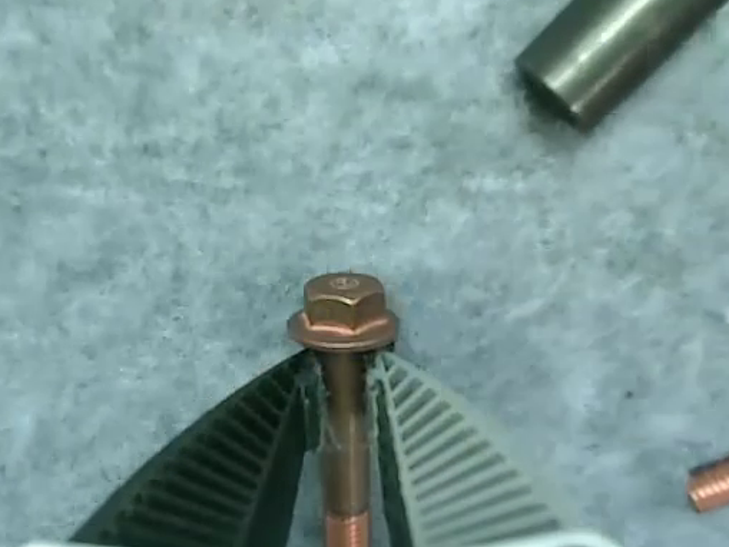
<question>From the spot at [125, 120], how far is the bolt at pixel [345, 315]? (Unit: cm) No need to be exact. Return JSON.</question>
<answer>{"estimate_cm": 6}</answer>
<question>camera to the bolt at pixel [345, 315] distance pls
(Unit: cm) No need to be exact. Return JSON.</question>
<answer>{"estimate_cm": 12}</answer>
<question>Depth to the spot at [125, 120], please. (Unit: cm) No need to be exact. Return JSON.</question>
<answer>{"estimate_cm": 12}</answer>
<question>The spot at [546, 381] is how far from the camera? (Unit: cm) No need to be exact. Return JSON.</question>
<answer>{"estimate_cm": 14}</answer>
<question>does the spot at [314, 98] sit further than 30 cm away from the lens
Return JSON.</question>
<answer>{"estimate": false}</answer>
<question>Find the distance between the spot at [320, 268] and the spot at [639, 302]. (Unit: cm) No need to be exact. Return JSON.</question>
<answer>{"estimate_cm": 6}</answer>
<question>Quick one: depth of the spot at [440, 312]? (Unit: cm) No need to be exact. Return JSON.</question>
<answer>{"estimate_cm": 13}</answer>
